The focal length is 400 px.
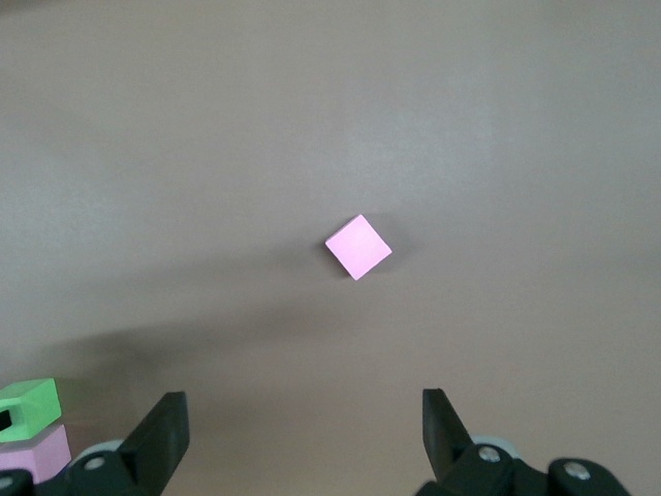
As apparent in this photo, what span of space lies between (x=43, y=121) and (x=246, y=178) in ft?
0.96

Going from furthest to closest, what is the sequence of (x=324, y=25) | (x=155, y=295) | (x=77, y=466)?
(x=155, y=295) > (x=324, y=25) > (x=77, y=466)

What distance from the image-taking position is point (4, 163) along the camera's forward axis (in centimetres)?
55.7

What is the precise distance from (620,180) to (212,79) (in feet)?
1.90

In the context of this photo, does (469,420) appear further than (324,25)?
Yes

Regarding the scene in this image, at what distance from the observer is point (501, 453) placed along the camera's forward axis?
0.335 feet

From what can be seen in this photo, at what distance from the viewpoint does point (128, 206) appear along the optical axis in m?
0.56

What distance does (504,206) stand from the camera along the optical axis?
55.6 cm

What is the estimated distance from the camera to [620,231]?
1.829 feet

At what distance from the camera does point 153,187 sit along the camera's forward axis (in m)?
0.56

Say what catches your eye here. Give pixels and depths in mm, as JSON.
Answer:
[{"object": "pink block", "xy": [358, 248], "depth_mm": 506}]

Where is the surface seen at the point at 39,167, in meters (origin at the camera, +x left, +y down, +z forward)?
(0.413, -0.115, 0.557)

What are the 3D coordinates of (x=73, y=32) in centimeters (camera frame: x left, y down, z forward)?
(35.1, -29.4, 53.6)

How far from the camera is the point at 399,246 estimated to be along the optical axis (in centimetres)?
56.5

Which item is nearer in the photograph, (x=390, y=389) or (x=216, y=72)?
(x=216, y=72)

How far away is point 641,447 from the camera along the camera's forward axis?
594 mm

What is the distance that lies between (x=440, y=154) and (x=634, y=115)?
0.27 m

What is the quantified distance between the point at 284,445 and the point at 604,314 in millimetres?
509
